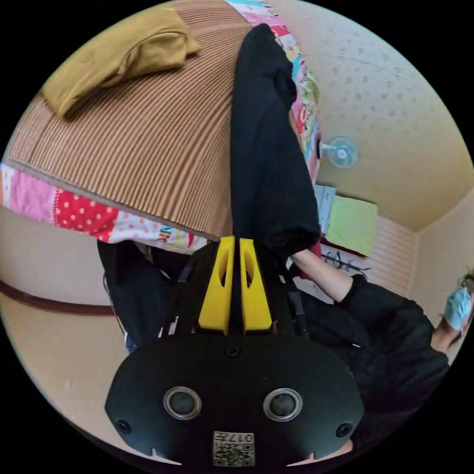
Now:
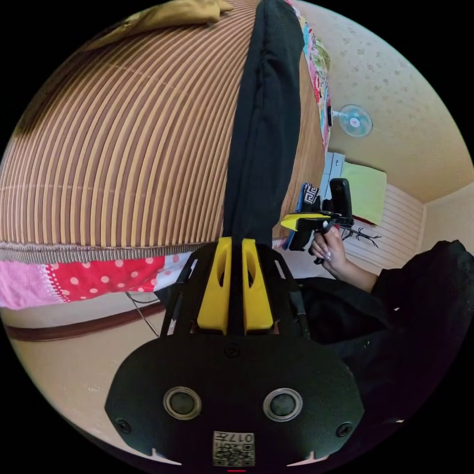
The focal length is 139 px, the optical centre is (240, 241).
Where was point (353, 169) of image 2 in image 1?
[343, 202]
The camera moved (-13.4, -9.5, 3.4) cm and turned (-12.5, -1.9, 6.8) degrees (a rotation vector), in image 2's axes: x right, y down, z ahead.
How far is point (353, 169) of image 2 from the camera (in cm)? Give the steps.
Match in image 1: (343, 202)
Lens distortion: too large to triangulate
Depth ≈ 169.9 cm
